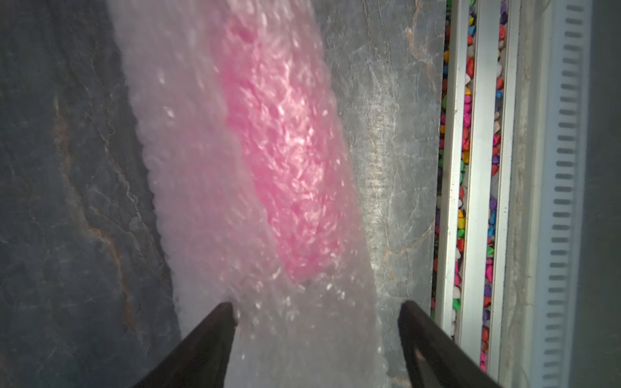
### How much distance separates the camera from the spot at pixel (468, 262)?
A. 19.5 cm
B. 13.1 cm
A

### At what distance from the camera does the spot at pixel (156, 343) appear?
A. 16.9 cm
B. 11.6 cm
A

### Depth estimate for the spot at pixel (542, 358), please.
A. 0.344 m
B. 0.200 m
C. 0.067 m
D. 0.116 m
B

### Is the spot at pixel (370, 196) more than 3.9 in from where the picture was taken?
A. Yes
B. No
A

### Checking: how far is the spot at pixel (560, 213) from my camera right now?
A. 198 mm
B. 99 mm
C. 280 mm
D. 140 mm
A

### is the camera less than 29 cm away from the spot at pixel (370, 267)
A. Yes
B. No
A

